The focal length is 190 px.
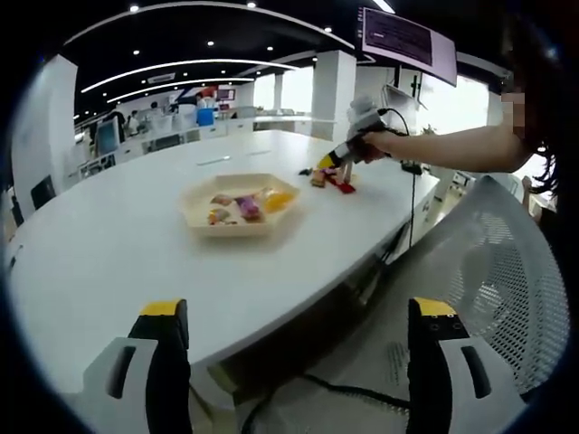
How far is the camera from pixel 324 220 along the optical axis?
1.053 ft

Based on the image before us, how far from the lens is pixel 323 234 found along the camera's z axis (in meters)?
0.287

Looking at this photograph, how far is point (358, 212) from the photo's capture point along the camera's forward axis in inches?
13.71

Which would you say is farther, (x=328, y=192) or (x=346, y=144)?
(x=328, y=192)

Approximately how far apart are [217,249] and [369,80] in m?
5.720

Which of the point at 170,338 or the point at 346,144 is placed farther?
the point at 346,144

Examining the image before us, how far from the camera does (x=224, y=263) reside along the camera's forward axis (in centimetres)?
22.3

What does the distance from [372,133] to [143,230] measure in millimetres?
477

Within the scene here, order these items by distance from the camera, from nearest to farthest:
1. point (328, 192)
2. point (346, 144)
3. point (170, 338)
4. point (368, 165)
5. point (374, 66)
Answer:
point (170, 338) → point (346, 144) → point (328, 192) → point (368, 165) → point (374, 66)

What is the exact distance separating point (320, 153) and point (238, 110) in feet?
11.627

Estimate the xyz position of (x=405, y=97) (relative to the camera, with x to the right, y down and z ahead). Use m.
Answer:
(0.648, -0.729, 0.831)

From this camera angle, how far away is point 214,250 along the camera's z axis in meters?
0.243

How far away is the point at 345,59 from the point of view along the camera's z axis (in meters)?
3.263

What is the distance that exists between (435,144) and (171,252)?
0.481 metres

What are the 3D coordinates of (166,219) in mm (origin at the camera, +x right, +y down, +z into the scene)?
(-242, 0, 296)

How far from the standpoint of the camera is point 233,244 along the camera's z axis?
0.836 feet

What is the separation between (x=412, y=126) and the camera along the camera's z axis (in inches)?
36.93

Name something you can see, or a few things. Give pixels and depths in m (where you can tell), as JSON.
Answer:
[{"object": "cream hexagonal tray", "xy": [201, 226]}, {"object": "white mesh chair", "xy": [507, 271]}, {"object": "red packets", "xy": [344, 186], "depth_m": 0.427}]
